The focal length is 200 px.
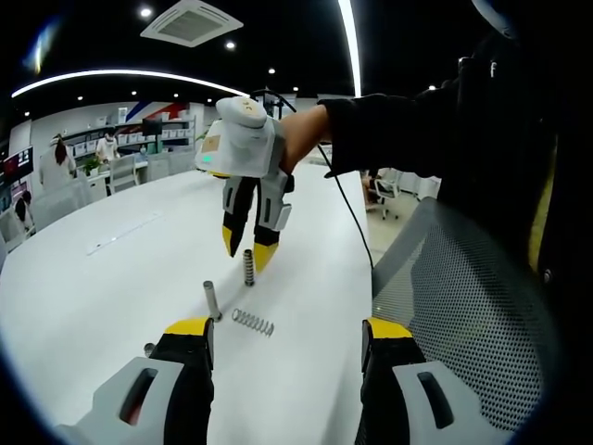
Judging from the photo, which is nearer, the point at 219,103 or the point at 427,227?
the point at 219,103

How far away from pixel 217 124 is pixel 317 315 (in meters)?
0.25

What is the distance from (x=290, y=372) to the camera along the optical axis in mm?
163

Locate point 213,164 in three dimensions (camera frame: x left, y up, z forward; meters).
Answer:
(0.069, 0.058, 0.155)

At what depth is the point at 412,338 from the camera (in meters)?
0.08

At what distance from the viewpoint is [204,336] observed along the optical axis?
0.268 ft

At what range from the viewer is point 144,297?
8.67 inches

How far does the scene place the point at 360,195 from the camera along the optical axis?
87.4 cm

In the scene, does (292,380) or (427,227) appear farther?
(427,227)

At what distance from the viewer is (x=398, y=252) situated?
0.29 m

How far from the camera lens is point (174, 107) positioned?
4.33 m

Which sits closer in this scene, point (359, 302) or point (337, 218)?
point (359, 302)

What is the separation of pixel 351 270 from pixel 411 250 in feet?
0.38

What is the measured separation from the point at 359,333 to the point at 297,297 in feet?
0.33

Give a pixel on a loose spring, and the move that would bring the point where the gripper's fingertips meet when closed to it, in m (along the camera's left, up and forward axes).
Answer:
(252,321), offset (0.053, -0.055, 0.107)

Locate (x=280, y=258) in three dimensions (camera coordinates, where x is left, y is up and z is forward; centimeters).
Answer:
(2.3, -5.1, 35.8)

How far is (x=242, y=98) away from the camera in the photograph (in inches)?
5.36

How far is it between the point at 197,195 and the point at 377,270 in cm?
68.7
